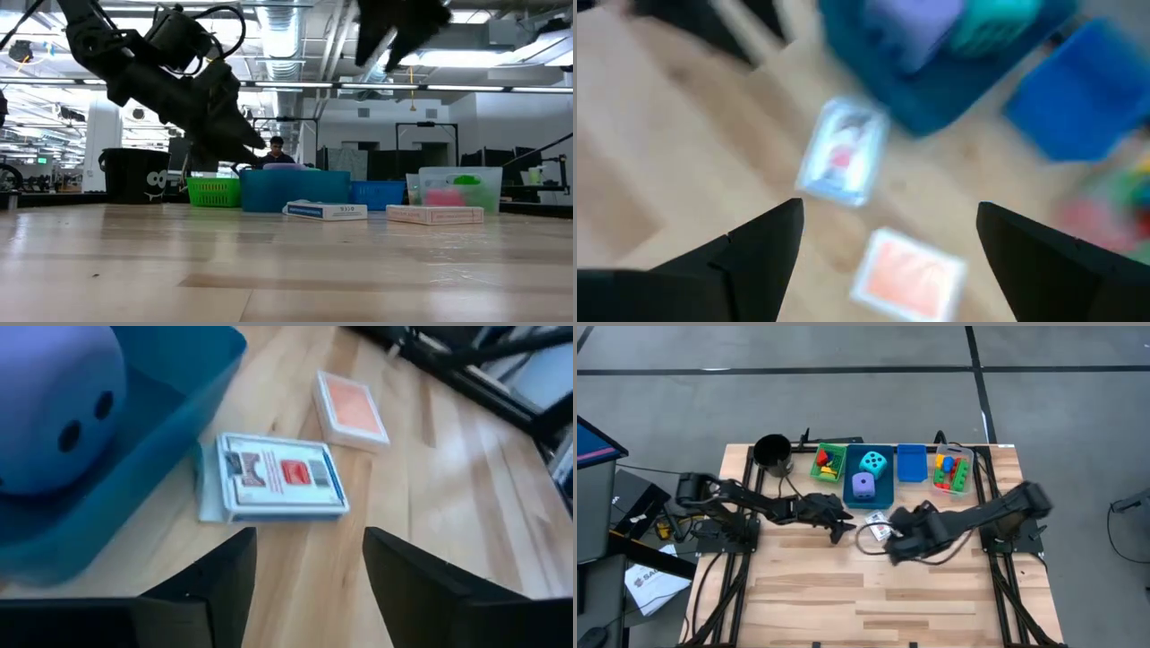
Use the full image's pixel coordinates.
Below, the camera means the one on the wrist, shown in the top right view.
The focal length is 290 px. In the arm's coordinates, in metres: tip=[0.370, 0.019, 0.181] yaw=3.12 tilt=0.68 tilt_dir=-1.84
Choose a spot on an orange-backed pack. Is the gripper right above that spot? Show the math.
Orange-backed pack: at (908, 274)
Going straight down, the gripper lands at: (836, 235)
Gap right in the picture ≈ 0.068 m
Gap up in the picture ≈ -0.036 m
Picture right, in the arm's axes = (cos(yaw), sin(yaw)) = (cos(3.12), sin(3.12)) = (-1.000, 0.022)
Picture up, in the arm's axes = (-sin(yaw), cos(yaw)) = (-0.022, -1.000)
Move = gap right × picture right + gap up × picture up = 0.068 × (-1.000, 0.022) + (-0.036) × (-0.022, -1.000) = (-0.067, 0.037) m
Goal = tip + move = (0.370, 0.019) + (-0.067, 0.037) = (0.303, 0.056) m
Length of the move = √((-0.067)² + 0.037²) = 0.077 m
Lined up (within 0.02 m)? 0.077 ≥ 0.02, so no
